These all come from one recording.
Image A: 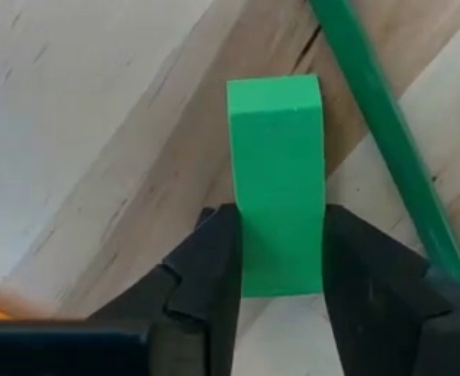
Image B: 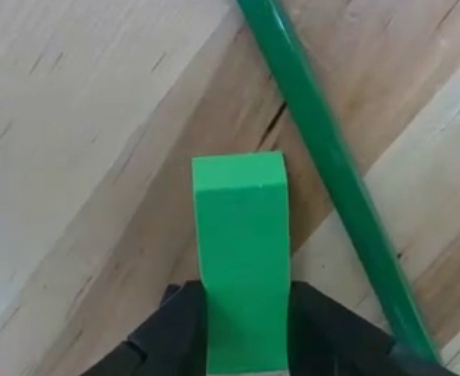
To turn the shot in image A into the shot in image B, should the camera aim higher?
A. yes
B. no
A. yes
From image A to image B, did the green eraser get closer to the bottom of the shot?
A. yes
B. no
A. yes
